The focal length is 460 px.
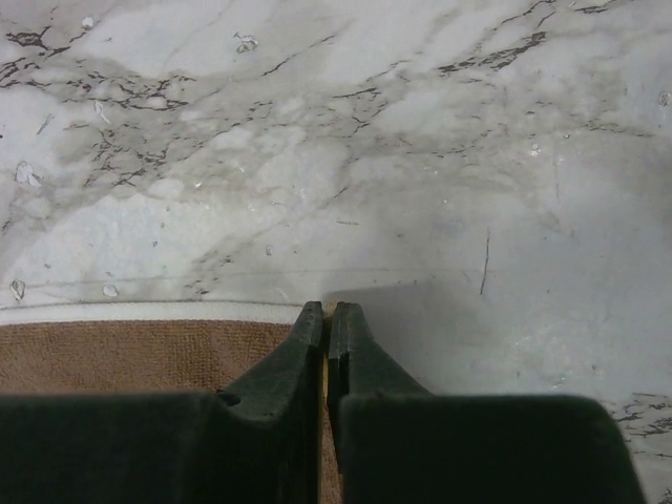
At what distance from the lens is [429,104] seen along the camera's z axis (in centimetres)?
13.6

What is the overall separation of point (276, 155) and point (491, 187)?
2.72 inches

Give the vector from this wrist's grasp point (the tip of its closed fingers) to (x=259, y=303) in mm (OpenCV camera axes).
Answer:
(-26, -1, 11)

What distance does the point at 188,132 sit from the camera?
155 mm

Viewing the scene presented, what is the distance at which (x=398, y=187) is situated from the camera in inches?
5.62

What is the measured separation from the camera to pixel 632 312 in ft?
0.437

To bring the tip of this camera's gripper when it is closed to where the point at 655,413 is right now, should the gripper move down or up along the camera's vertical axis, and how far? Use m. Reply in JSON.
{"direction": "down", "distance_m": 0.031}

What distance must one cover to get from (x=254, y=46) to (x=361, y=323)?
3.69 inches

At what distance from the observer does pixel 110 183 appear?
6.50 inches

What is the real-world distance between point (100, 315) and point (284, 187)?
8.9 centimetres

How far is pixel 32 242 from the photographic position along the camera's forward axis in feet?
0.581

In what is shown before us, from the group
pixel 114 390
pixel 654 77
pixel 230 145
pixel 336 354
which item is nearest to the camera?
pixel 336 354

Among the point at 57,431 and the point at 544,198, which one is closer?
the point at 57,431

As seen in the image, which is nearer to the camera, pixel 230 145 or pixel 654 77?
pixel 654 77

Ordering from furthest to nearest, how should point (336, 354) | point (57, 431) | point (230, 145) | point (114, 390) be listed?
point (114, 390)
point (230, 145)
point (336, 354)
point (57, 431)

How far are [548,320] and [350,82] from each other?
0.317 feet

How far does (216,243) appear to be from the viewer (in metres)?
0.160

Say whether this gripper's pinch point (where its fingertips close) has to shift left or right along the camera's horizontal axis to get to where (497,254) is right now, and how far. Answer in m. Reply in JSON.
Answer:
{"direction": "right", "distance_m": 0.051}

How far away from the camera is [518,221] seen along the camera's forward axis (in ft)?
0.447

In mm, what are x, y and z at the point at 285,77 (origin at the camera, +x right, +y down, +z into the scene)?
(-16, -55, 145)

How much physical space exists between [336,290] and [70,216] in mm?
103

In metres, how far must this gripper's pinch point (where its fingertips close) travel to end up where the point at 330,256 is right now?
0.018

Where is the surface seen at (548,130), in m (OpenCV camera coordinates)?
(0.062, -0.035, 0.130)

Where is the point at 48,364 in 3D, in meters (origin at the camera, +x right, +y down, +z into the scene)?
(-0.114, 0.045, 0.184)

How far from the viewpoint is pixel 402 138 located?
0.459ft

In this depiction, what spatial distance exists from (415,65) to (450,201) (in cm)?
4.2
